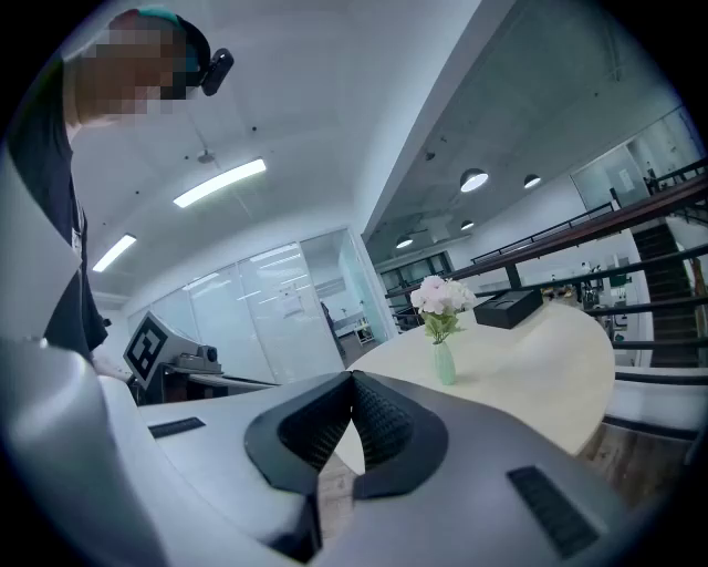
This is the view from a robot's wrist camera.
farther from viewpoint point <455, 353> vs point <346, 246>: Point <346, 246>.
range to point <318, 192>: 2.77 m.
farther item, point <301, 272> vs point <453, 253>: Point <453, 253>.
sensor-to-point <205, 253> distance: 2.44 m.
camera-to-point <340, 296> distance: 3.99 m.
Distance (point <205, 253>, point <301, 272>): 1.92 m.
